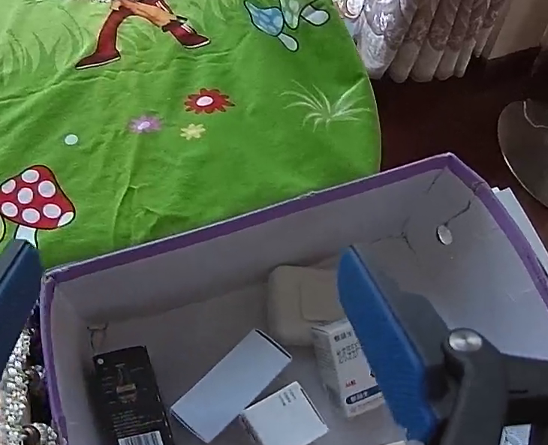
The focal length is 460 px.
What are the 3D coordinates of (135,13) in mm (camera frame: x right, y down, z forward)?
(-130, -197, 392)

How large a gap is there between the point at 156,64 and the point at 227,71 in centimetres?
6.0

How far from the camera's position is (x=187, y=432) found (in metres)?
0.292

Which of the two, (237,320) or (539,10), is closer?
(237,320)

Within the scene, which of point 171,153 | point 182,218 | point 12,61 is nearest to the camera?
point 182,218

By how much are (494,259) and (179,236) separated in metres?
0.230

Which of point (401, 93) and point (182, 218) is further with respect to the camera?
point (401, 93)

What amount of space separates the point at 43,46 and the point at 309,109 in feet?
0.803

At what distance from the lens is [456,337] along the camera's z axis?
0.085m

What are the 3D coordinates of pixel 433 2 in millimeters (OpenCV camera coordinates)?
(384, -473, 926)

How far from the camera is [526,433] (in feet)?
1.011

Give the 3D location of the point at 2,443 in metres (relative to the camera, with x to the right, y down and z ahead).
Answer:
(-0.112, 0.107, 0.164)

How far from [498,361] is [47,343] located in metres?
0.224

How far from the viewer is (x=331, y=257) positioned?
1.312 feet

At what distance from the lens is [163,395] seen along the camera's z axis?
323 millimetres

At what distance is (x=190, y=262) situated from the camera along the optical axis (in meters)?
0.300

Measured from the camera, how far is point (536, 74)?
4.599 ft

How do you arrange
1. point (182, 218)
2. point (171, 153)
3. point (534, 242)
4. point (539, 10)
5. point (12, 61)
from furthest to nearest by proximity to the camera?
point (539, 10), point (534, 242), point (12, 61), point (171, 153), point (182, 218)

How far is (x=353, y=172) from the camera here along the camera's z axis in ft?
1.057

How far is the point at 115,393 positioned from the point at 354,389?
159 mm

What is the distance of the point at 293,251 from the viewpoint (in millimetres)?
354

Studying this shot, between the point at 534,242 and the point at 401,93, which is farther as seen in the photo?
the point at 401,93

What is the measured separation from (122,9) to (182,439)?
38.1cm
